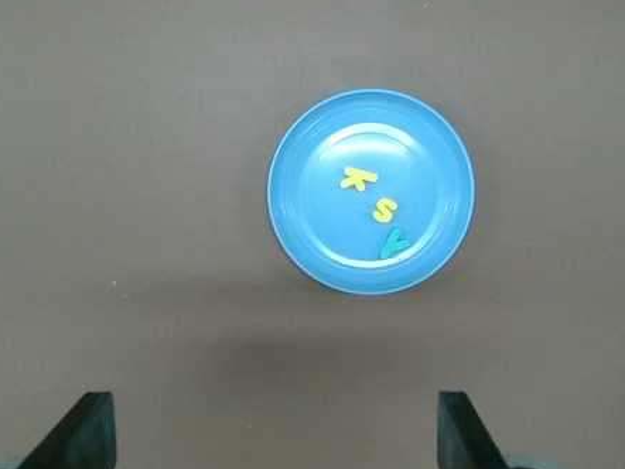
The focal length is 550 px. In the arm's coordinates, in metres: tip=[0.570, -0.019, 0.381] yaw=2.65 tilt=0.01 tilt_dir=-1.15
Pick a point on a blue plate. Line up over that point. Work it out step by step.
Blue plate: pixel (372, 182)
Where the gripper would land: (305, 228)
Gap right in the image ≈ 0.066 m
Gap up in the image ≈ 0.043 m
Image right, in the arm's axes = (cos(yaw), sin(yaw)) = (cos(2.65), sin(2.65)) = (-0.882, 0.472)
Image up, in the arm's axes = (-sin(yaw), cos(yaw)) = (-0.472, -0.882)
Move = gap right · image right + gap up · image up = 0.066 · (-0.882, 0.472) + 0.043 · (-0.472, -0.882) = (-0.079, -0.007) m
Goal = tip + move = (0.570, -0.019) + (-0.079, -0.007) = (0.491, -0.026) m
Distance to move = √((-0.079)² + (-0.007)²) = 0.079 m
Lined up before the move (within 0.02 m)? 0.079 ≥ 0.02, so no
